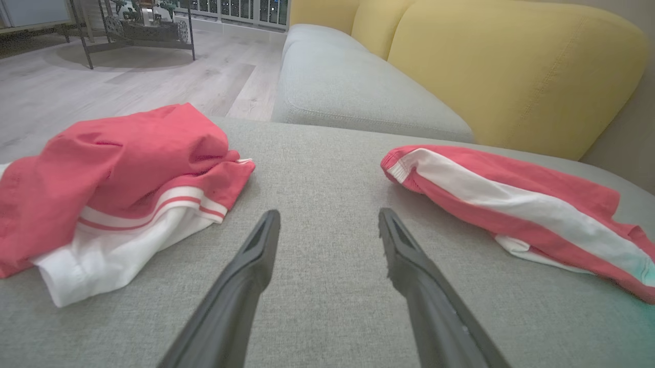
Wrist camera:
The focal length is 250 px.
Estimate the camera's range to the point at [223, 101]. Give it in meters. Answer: 1.354 meters
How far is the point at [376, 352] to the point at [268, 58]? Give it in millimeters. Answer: 2557 millimeters
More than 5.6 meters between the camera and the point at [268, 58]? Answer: Nope
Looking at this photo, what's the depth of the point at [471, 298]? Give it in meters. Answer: 0.197 meters
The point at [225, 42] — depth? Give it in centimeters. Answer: 255.5 centimeters
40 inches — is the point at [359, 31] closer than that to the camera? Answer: Nope
